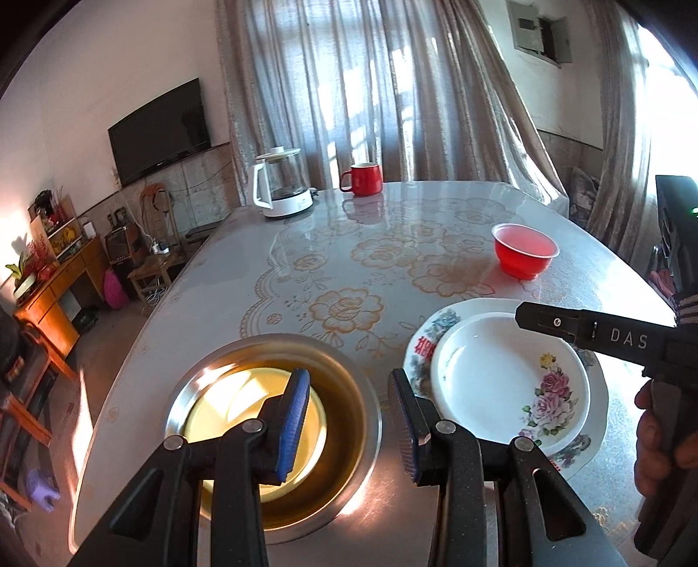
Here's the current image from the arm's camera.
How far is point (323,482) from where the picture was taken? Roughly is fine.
0.14 meters.
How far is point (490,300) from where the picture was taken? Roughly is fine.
0.26 meters.
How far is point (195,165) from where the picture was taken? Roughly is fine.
1.63 meters.
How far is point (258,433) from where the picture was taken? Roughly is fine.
0.07 meters.
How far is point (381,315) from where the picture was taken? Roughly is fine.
0.32 meters.
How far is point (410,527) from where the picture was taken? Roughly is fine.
0.14 meters.
